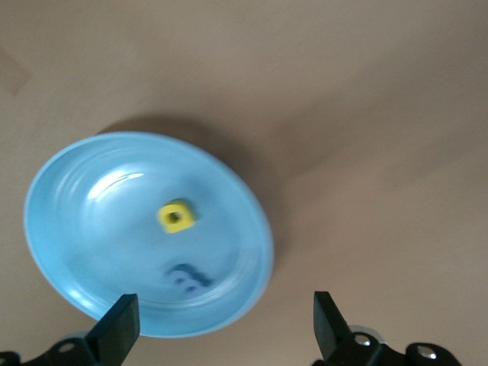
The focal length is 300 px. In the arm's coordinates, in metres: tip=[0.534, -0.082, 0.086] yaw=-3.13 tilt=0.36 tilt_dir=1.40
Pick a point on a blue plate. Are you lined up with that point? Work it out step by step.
Blue plate: at (104, 243)
Where the gripper would land: (239, 220)
Gap right in the picture ≈ -0.121 m
Gap up in the picture ≈ -0.028 m
Picture right, in the arm's axes = (cos(yaw), sin(yaw)) = (cos(-3.13), sin(-3.13)) = (-1.000, -0.012)
Picture up, in the arm's axes = (-sin(yaw), cos(yaw)) = (0.012, -1.000)
Move = gap right × picture right + gap up × picture up = -0.121 × (-1.000, -0.012) + (-0.028) × (0.012, -1.000) = (0.121, 0.029) m
Goal = tip + move = (0.534, -0.082) + (0.121, 0.029) = (0.655, -0.053) m
Distance to move = √(0.121² + 0.029²) = 0.124 m
Lined up (within 0.02 m)? 0.124 ≥ 0.02, so no
